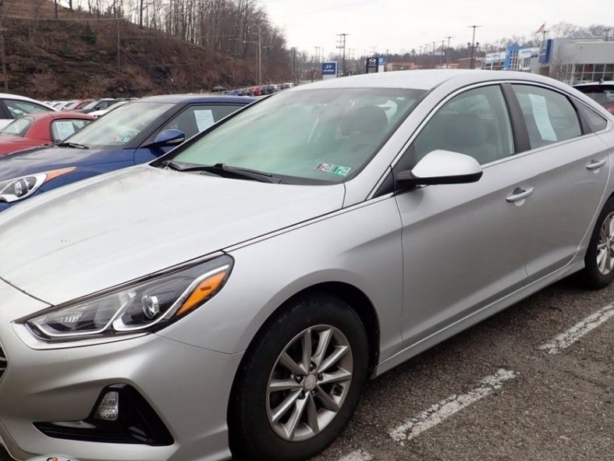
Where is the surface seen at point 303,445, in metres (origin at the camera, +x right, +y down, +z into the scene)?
(-0.02, 0.87, 2.23)

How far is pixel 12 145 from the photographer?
6771 millimetres

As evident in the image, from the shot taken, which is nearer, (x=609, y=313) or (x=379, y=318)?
(x=379, y=318)

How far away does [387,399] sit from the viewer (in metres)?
2.80

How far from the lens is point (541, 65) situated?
77980 mm

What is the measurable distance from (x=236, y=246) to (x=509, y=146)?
1934mm

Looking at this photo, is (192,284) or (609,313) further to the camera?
(609,313)

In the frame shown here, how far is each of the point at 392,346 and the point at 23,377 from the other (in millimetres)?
1536

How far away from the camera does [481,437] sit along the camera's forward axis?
8.21ft

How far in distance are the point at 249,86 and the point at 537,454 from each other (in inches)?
3068

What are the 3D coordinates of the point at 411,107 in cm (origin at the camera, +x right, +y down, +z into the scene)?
(52, -61, 284)

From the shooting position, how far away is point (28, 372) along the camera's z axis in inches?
68.8

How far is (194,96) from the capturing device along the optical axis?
5.88m

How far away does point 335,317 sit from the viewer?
2231mm

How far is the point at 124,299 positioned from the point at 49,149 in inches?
158

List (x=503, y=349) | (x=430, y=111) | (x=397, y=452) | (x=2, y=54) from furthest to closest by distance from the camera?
1. (x=2, y=54)
2. (x=503, y=349)
3. (x=430, y=111)
4. (x=397, y=452)

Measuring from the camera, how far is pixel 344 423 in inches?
94.6

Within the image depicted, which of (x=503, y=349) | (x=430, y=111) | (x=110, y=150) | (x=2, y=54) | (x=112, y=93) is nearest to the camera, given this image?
(x=430, y=111)

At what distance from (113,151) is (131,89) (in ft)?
174

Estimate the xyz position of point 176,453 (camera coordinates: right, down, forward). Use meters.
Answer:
(-0.44, 0.75, 1.85)

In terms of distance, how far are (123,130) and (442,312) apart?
3776 mm

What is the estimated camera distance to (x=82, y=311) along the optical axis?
1.80m

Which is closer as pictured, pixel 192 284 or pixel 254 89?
pixel 192 284
